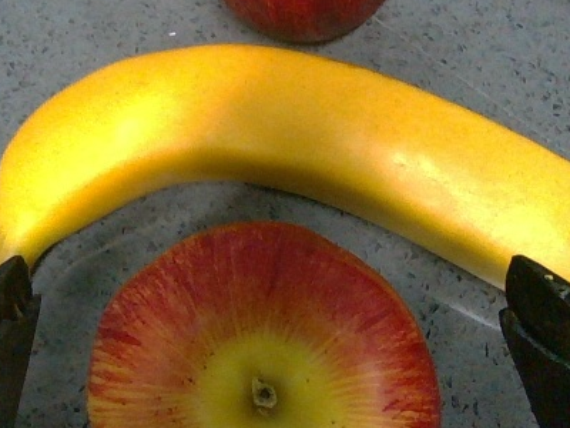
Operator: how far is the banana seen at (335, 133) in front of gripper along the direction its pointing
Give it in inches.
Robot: 2.0 in
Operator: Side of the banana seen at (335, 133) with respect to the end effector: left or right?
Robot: right
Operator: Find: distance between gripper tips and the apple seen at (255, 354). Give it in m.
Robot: 0.015 m
